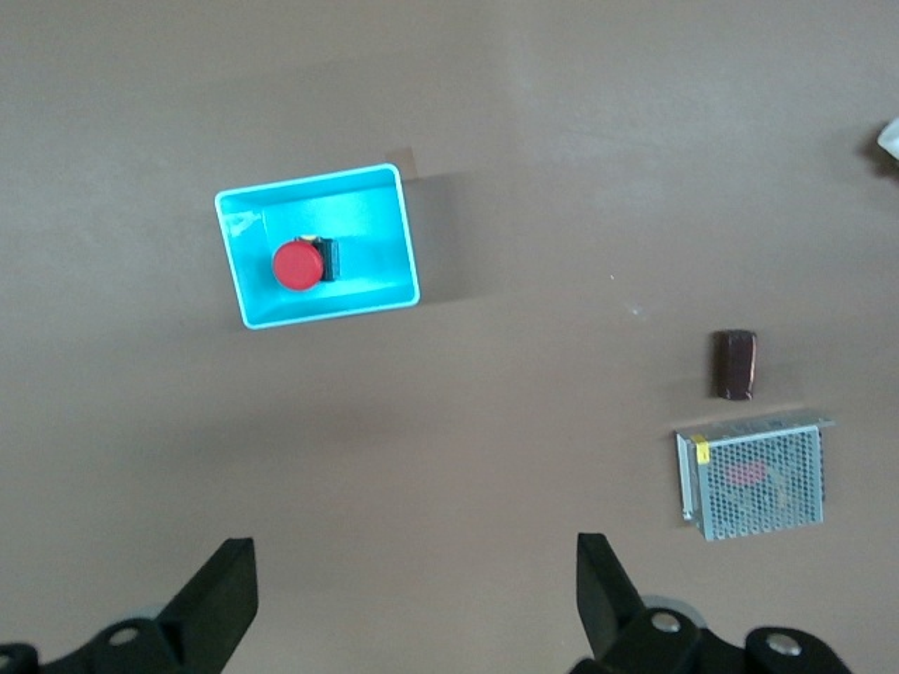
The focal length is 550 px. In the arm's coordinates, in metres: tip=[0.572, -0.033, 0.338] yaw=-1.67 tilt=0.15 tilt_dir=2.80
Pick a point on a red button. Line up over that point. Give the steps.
Red button: pixel (298, 266)
Where the gripper would land: (455, 325)
Error right in the image ≈ -0.117 m
Error up in the image ≈ 0.064 m
Image right, in the arm's axes = (cos(yaw), sin(yaw)) = (cos(-1.67), sin(-1.67)) = (-0.099, -0.995)
Image up, in the arm's axes = (-sin(yaw), cos(yaw)) = (0.995, -0.099)
Move = error right × image right + error up × image up = -0.117 × (-0.099, -0.995) + 0.064 × (0.995, -0.099) = (0.075, 0.110) m
Target = tip + move = (0.572, -0.033) + (0.075, 0.110) = (0.647, 0.077) m
Distance to move = √(0.075² + 0.110²) = 0.133 m
Already lined up (within 0.02 m)? 0.133 ≥ 0.02, so no
